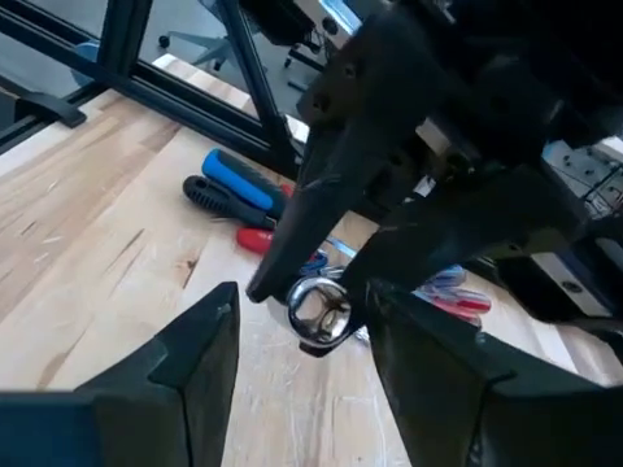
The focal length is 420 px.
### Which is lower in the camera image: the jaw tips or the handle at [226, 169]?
the jaw tips

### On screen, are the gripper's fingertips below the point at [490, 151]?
yes

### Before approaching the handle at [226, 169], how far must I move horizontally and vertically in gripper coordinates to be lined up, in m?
0.041 metres to the left; 0.032 metres down

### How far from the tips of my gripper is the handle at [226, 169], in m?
0.309 metres

